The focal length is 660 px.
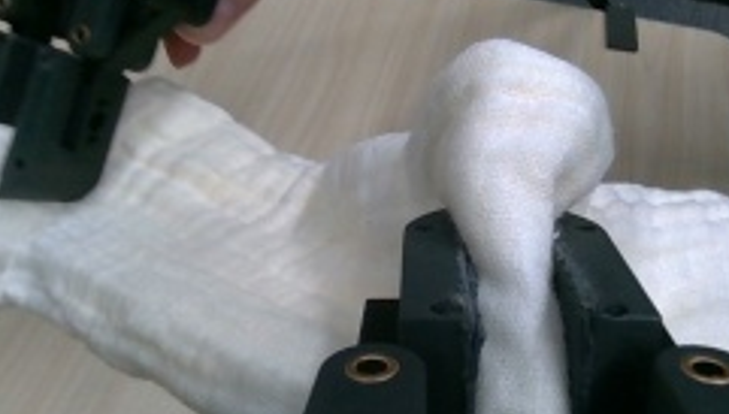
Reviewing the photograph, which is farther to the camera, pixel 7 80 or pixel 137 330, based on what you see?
pixel 7 80

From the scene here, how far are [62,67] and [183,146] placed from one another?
34 mm

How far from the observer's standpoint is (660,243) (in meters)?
0.106

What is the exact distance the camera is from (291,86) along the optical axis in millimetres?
403

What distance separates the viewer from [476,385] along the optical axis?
86mm

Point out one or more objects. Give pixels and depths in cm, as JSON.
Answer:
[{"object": "cloth", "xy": [512, 164], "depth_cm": 10.6}]

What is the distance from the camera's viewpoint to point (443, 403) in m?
0.079

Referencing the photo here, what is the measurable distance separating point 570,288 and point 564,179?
0.031 meters

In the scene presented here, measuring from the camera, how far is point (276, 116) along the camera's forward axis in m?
0.388

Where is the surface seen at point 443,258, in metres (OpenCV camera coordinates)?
(0.011, 0.007, 0.093)

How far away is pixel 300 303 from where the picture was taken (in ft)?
0.454

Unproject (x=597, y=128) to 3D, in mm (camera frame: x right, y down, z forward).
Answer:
(45, -15, 121)

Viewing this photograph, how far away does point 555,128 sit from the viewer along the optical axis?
4.53 inches

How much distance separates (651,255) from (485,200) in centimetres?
3.0

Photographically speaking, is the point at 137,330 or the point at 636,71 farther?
the point at 636,71

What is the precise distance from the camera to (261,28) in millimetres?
439

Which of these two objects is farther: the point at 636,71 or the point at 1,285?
the point at 636,71

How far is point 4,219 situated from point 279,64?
26.4cm
